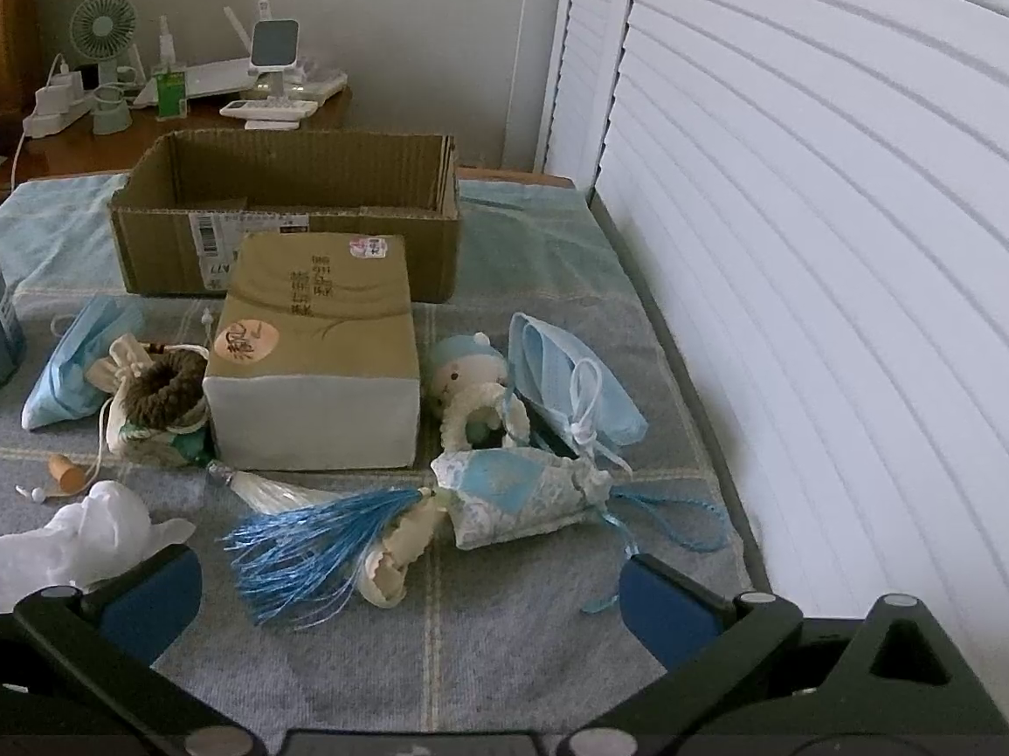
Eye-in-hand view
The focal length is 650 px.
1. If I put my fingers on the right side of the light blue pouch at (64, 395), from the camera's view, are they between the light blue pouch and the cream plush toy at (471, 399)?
yes
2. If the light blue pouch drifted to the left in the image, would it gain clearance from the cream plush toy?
yes
